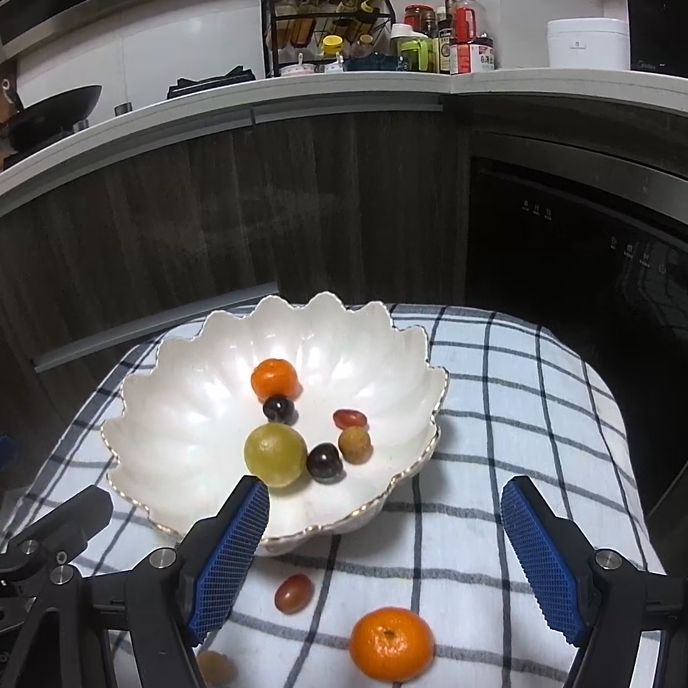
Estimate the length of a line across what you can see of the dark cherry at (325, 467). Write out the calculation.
True span: about 2.9 cm
Endpoints: (318, 444), (330, 481)
Span in pixels = sqrt((330 - 318)^2 + (481 - 444)^2) = 39 px
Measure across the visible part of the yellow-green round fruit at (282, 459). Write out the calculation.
True span: about 4.7 cm
Endpoints: (250, 433), (301, 474)
Span in pixels = sqrt((301 - 250)^2 + (474 - 433)^2) = 65 px
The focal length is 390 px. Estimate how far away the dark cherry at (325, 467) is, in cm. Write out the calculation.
Distance from the camera = focal length * true span / span in pixels = 390 * 2.9 / 39 = 29.0 cm
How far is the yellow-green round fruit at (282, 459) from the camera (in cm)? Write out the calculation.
Distance from the camera = focal length * true span / span in pixels = 390 * 4.7 / 65 = 28.2 cm
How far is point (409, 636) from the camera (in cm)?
16.6
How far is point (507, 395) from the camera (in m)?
0.357
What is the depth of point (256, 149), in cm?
54.7
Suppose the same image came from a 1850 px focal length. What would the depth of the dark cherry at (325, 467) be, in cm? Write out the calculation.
Distance from the camera = focal length * true span / span in pixels = 1850 * 2.9 / 39 = 137.6 cm
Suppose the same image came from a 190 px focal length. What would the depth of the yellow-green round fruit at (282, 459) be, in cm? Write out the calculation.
Distance from the camera = focal length * true span / span in pixels = 190 * 4.7 / 65 = 13.7 cm
